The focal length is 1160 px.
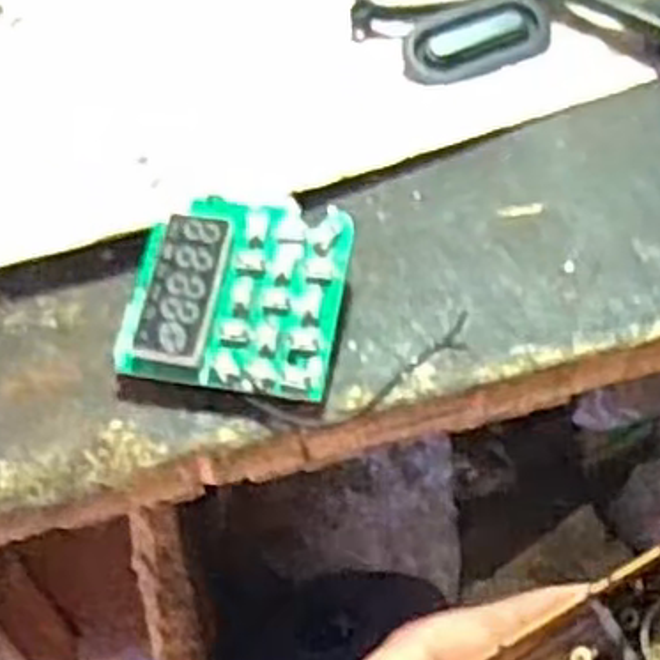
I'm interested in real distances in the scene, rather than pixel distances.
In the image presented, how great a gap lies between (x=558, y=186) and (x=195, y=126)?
0.296ft

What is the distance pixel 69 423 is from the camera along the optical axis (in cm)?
24.5

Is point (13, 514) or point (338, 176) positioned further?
point (338, 176)

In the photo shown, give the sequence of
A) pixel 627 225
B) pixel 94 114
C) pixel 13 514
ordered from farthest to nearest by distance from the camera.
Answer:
pixel 94 114 → pixel 627 225 → pixel 13 514

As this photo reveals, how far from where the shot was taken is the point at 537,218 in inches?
10.50

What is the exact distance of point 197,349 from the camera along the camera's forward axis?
0.792ft

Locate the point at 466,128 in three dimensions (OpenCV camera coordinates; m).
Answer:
(0.033, -0.049, 0.281)

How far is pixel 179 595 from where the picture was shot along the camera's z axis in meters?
0.31

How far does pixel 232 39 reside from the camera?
12.06 inches

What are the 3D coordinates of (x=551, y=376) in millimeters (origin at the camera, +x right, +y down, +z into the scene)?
(47, 10, 249)

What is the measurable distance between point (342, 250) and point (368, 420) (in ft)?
0.12

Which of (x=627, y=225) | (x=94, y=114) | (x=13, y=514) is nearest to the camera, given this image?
(x=13, y=514)

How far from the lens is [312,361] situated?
0.24 metres

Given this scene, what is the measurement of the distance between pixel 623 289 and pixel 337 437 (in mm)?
71

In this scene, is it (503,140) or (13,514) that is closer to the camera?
(13,514)

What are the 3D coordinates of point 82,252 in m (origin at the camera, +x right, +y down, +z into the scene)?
(-0.057, -0.018, 0.268)

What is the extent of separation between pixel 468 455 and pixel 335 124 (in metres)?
0.14

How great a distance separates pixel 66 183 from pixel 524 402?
121 mm

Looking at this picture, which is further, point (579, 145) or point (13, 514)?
point (579, 145)

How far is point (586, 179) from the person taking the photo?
27.2 centimetres

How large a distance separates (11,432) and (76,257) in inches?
1.81

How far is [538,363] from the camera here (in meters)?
0.25

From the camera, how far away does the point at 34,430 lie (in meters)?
0.24
